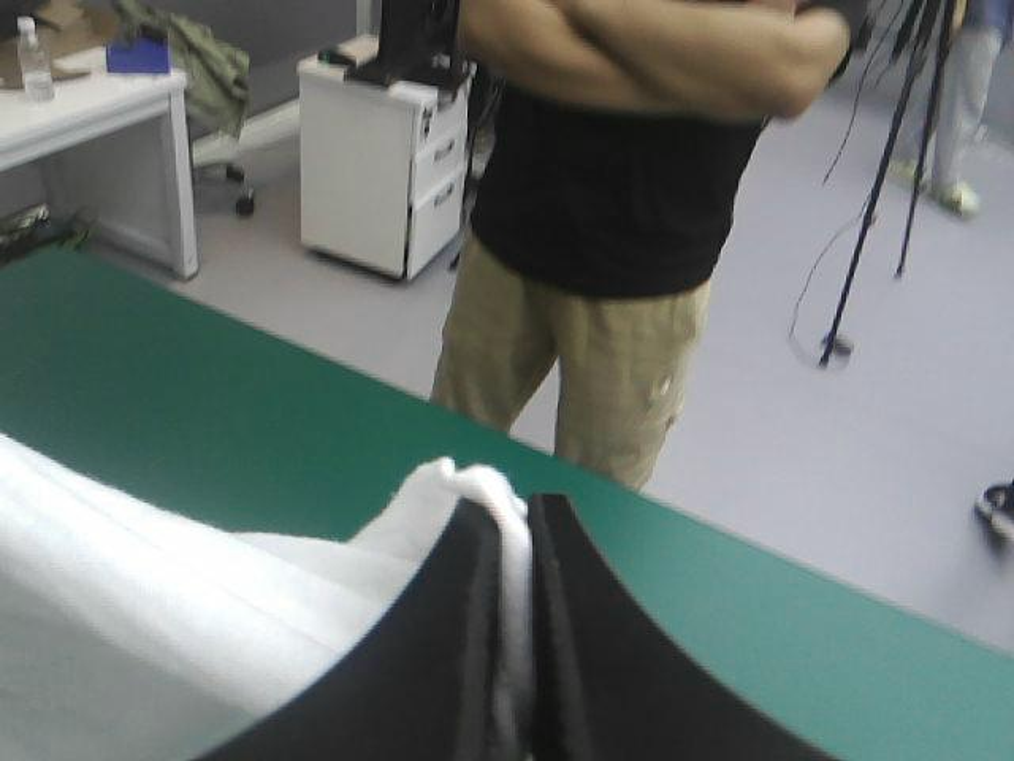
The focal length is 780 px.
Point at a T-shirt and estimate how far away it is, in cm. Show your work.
Pixel: (604, 205)
Endpoints: (484, 182), (733, 218)
Apparent size = sqrt((733 - 484)**2 + (218 - 182)**2) = 252 px
True size ~ 31.8 cm
Distance = focal length * true size / apparent size = 780 * 31.8 / 252 = 98.4 cm
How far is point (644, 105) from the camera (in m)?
0.759
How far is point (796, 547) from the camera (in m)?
1.813
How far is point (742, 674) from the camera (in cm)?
65.5
